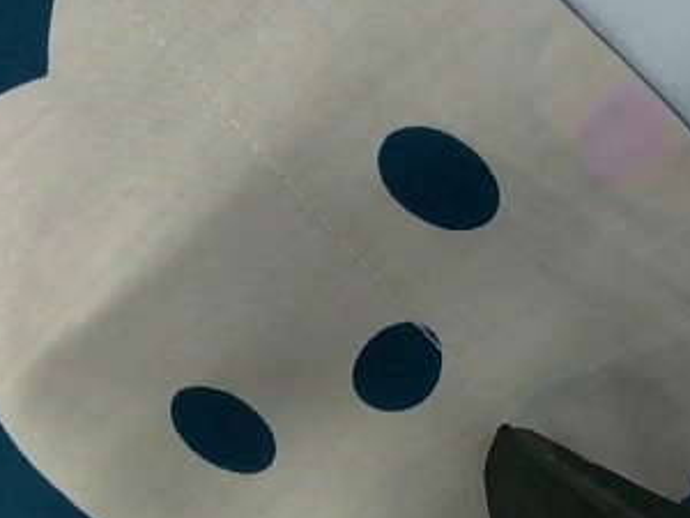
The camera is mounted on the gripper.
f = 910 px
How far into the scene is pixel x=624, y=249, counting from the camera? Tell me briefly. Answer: From where the picture was taken, pixel x=624, y=249 is about 0.147 meters away.
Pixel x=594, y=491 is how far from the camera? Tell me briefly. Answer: Pixel x=594, y=491 is at a depth of 0.112 meters.
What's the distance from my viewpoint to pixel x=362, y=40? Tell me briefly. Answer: The range from the camera to pixel x=362, y=40 is 0.149 meters.
